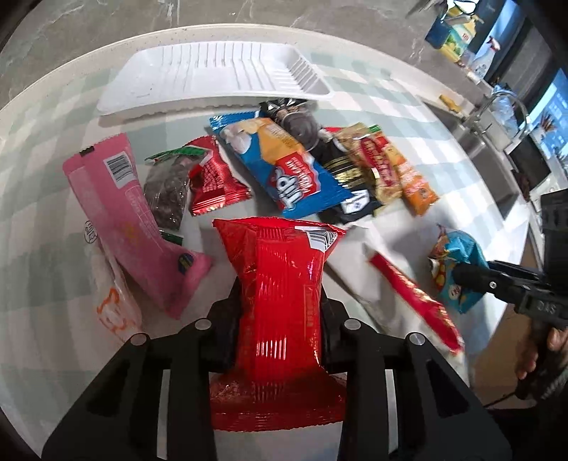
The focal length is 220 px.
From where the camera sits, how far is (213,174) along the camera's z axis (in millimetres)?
136

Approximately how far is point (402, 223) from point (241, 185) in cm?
13.8

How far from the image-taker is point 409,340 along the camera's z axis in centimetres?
6.7

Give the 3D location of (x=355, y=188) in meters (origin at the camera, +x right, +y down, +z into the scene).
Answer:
(0.053, -0.027, 0.140)

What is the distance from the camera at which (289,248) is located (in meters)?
0.09

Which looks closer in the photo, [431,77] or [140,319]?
[140,319]

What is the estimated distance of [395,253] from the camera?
15.3cm

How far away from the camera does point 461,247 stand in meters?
0.11

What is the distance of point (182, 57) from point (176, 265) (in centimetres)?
30.9

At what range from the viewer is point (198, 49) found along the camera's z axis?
0.804ft

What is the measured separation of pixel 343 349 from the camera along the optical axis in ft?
0.23

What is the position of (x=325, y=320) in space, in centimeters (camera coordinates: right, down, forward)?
(2.0, 3.8, 8.3)

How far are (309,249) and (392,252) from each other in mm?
97

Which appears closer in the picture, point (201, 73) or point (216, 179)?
point (216, 179)

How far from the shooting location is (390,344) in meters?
0.07

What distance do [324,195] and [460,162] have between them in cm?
36.8

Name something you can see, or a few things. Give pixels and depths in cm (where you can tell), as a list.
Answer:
- pink packet (121, 212)
- white ribbed tray (213, 77): 20.9 cm
- red snack packet (284, 284): 8.3 cm
- dark clear bag (167, 187)
- blue packet (284, 166)
- small red packet (213, 177): 13.6 cm

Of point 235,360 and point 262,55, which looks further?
point 262,55
